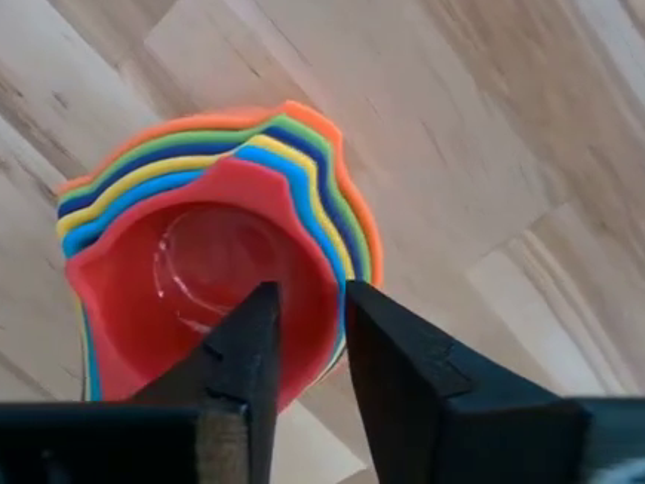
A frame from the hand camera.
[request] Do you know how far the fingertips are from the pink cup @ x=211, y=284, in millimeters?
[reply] Distance is 36 mm.
